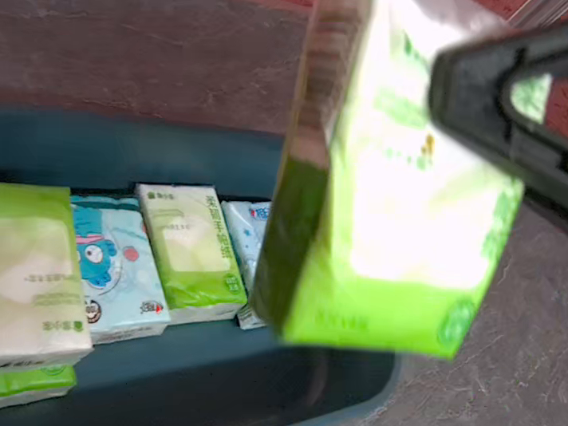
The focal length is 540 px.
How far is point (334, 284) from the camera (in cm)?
11.5
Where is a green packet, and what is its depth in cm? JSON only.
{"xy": [392, 209], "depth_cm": 11.6}
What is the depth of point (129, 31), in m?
0.39
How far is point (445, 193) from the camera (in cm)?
12.0
